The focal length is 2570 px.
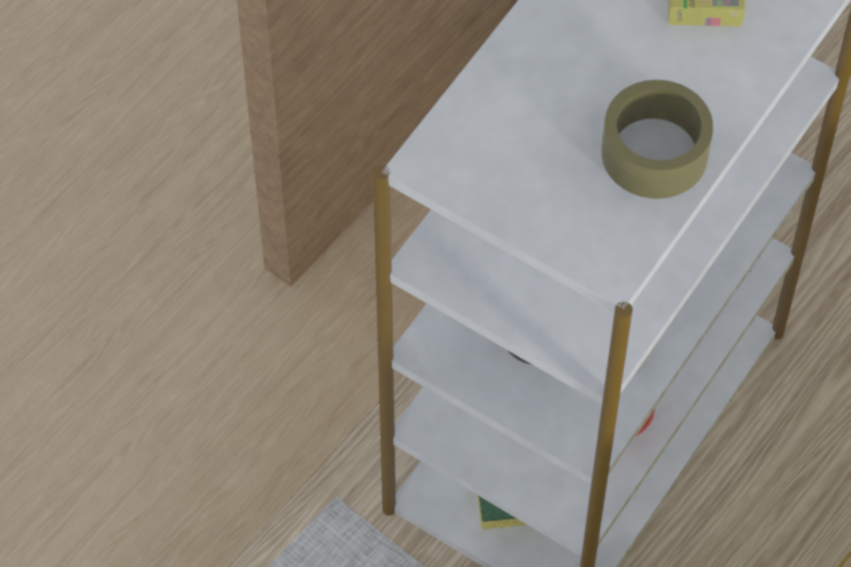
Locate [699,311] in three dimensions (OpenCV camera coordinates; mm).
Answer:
(284, 29, 2657)

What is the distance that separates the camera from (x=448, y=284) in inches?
97.18

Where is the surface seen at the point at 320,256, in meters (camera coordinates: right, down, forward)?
(-0.170, -0.044, 4.155)

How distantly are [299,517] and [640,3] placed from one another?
825 mm

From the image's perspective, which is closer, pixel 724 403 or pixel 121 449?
pixel 724 403

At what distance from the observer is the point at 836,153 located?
319.3 cm

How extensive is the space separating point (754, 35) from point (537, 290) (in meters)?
0.32

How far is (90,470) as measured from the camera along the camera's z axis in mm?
3966

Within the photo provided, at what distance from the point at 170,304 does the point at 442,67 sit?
0.58 m

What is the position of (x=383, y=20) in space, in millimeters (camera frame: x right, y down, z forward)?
(-63, -391, 3817)

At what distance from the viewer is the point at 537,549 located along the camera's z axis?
9.538 ft

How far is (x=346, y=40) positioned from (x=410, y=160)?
1442mm

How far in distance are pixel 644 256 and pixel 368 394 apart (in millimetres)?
1788

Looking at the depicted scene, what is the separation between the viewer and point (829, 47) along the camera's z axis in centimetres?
327.4

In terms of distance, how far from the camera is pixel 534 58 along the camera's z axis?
2.39 meters

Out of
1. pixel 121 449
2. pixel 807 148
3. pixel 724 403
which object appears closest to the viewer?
pixel 724 403

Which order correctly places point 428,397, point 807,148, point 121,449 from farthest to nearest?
point 121,449
point 807,148
point 428,397

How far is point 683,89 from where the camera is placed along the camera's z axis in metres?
2.31

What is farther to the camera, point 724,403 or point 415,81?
point 415,81

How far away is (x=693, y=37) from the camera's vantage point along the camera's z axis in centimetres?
239.8

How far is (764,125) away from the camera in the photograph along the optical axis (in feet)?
8.40

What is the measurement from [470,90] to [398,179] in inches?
4.61

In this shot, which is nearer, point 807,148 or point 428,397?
point 428,397
